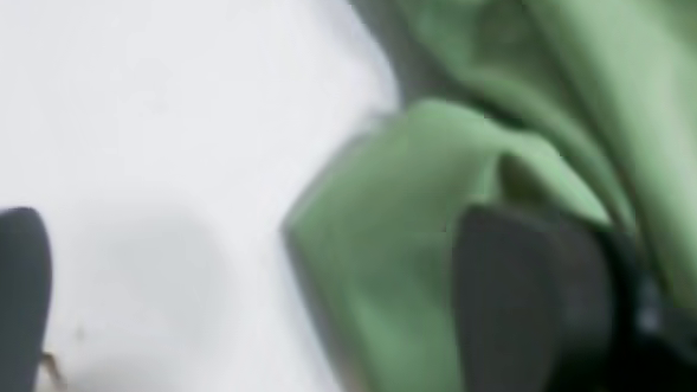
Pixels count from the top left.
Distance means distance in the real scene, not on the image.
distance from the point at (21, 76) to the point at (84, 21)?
About 1 inch.
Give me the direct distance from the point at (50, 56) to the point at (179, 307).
About 3 inches.
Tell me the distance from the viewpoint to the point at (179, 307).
About 6 inches.
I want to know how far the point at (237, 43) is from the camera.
About 7 inches.
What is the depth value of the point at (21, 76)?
About 7 inches.
